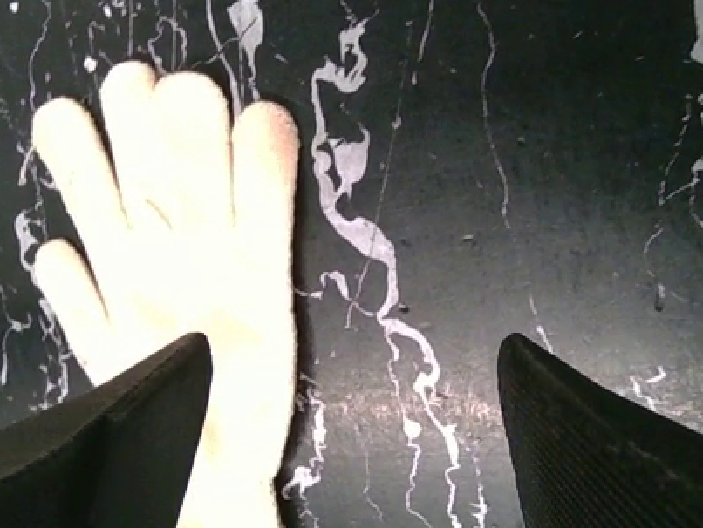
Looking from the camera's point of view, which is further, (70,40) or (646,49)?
(70,40)

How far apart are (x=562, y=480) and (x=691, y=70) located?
13.0cm

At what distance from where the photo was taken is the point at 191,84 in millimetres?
249

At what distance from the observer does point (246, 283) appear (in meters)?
0.26

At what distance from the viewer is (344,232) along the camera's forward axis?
242 mm

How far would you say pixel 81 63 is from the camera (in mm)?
282

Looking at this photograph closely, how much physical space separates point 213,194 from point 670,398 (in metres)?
0.17

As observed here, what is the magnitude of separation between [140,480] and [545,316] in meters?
0.15

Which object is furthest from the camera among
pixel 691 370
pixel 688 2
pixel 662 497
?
pixel 691 370

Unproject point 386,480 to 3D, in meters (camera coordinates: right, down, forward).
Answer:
(0.013, 0.081, 0.257)

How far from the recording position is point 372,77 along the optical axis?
22.4 centimetres

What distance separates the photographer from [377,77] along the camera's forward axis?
22.3 cm

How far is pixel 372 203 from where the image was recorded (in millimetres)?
234

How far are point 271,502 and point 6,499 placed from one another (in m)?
0.22

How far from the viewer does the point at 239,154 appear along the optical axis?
247mm

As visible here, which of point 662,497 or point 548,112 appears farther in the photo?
point 548,112

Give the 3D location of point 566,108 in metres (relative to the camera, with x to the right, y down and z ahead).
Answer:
(0.063, -0.045, 0.198)

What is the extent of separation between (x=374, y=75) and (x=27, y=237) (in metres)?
0.19

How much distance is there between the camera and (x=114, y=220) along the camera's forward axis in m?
0.29

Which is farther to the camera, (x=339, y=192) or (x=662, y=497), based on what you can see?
(x=339, y=192)

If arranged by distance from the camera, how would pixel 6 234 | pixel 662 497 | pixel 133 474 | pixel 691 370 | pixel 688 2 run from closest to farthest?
1. pixel 662 497
2. pixel 133 474
3. pixel 688 2
4. pixel 691 370
5. pixel 6 234

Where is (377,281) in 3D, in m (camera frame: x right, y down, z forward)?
(0.009, 0.006, 0.240)

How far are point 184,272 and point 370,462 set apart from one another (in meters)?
0.10
